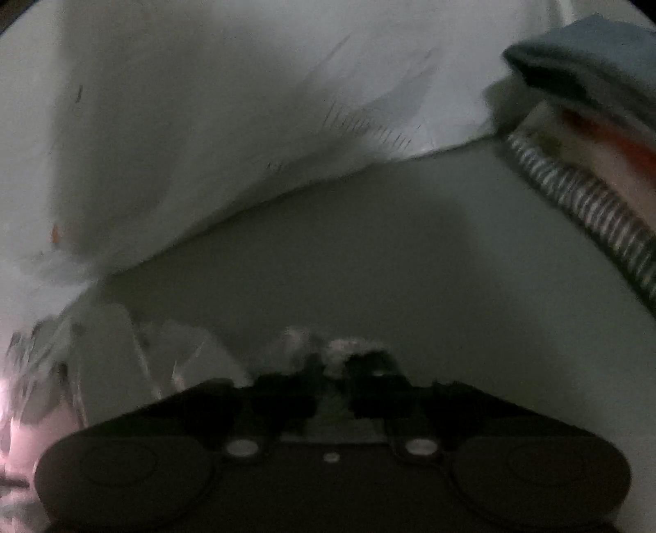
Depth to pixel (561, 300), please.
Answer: Pixel (561, 300) sits about 15.3cm away.
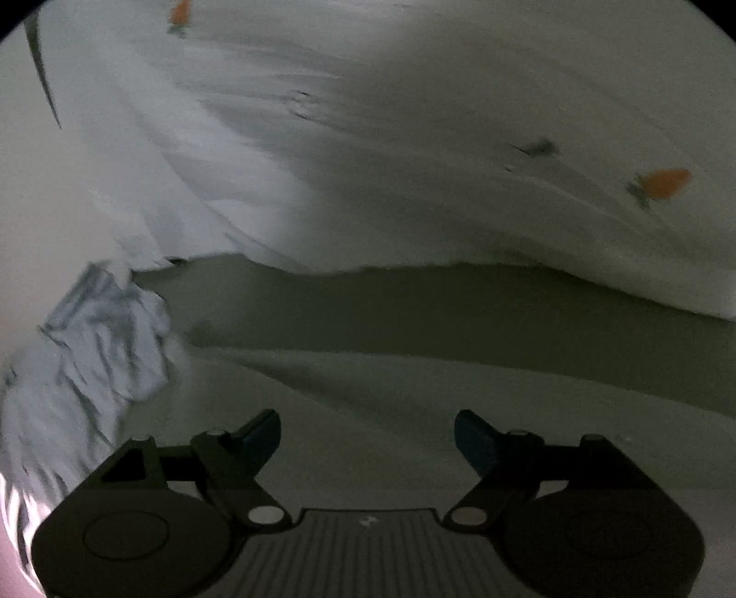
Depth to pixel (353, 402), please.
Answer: Pixel (353, 402) sits about 26.6cm away.
